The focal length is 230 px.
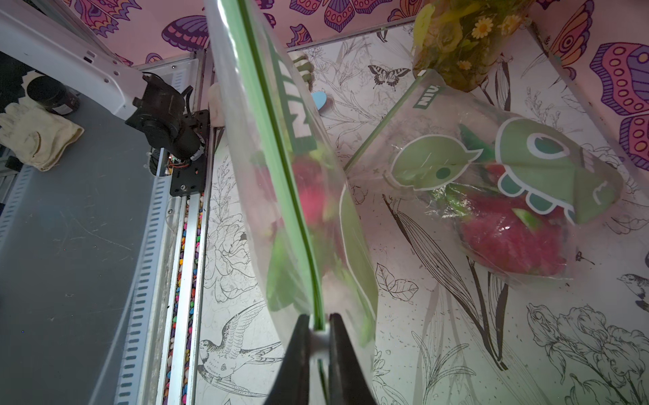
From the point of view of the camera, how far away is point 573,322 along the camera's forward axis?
0.984 feet

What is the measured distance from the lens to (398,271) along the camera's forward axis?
1.165ft

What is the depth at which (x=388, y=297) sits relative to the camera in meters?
0.343

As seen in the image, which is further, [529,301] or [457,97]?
[457,97]

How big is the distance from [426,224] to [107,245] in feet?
1.962

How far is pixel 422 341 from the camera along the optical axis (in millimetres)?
318

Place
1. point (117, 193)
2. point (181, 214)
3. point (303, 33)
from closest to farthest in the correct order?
point (181, 214) → point (117, 193) → point (303, 33)

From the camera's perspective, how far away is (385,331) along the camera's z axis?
0.329 meters

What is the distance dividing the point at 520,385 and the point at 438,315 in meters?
0.111

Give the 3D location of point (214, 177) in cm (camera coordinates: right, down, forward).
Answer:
(-21.7, -4.2, 47.4)

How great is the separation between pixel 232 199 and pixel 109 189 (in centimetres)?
29.6

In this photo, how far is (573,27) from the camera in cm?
43.3

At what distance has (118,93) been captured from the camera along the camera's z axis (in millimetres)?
334

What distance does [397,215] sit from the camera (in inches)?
15.23

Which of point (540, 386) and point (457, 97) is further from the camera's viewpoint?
point (457, 97)

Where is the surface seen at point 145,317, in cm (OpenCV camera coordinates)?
(-29.5, 18.8, 38.7)

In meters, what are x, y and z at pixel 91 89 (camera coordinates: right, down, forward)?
(-0.324, -0.145, 0.324)

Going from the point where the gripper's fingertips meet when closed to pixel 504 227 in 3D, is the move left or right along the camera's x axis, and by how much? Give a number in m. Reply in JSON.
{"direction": "right", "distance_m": 0.224}

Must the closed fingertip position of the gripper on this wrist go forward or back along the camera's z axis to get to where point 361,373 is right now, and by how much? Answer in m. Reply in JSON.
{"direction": "back", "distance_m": 0.029}

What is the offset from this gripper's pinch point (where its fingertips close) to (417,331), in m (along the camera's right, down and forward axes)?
(0.139, 0.125, 0.228)

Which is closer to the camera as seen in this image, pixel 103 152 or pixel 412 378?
pixel 412 378

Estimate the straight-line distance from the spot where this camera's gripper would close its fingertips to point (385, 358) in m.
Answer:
0.287

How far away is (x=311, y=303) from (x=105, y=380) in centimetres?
49.7

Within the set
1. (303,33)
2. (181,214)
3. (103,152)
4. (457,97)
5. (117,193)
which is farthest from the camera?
(303,33)

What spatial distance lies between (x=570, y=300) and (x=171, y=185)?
26.80 inches

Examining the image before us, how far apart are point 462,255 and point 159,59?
86.6 centimetres

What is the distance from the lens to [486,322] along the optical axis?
31.4cm
